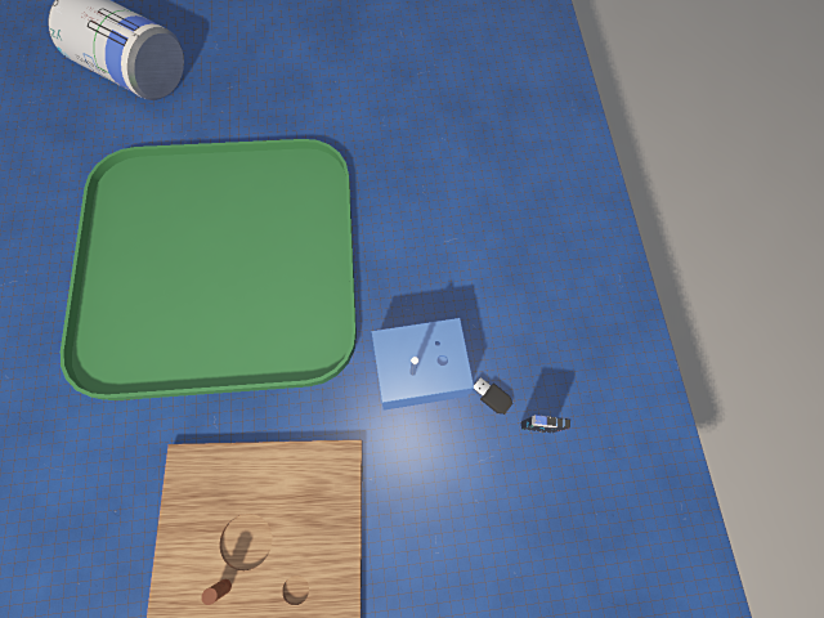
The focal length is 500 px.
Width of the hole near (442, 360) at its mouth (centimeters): 0.9 centimeters
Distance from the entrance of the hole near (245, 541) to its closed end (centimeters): 0.6 centimeters
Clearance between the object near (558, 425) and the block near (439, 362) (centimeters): 5.3 centimeters
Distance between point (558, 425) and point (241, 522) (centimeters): 27.3 centimeters
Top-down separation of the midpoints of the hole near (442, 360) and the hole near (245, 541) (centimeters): 21.4 centimeters
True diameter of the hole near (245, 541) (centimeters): 4.2 centimeters
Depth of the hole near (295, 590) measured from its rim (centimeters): 0.6 centimeters
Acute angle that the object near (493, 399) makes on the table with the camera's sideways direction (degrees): 40°
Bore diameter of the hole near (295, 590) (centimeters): 2.1 centimeters
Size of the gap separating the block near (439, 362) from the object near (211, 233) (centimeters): 1.7 centimeters
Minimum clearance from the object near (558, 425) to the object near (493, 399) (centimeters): 1.6 centimeters
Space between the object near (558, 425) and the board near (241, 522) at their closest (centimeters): 14.2 centimeters
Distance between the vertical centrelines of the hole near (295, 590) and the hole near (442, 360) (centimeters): 21.3 centimeters
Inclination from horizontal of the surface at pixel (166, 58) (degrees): 90°
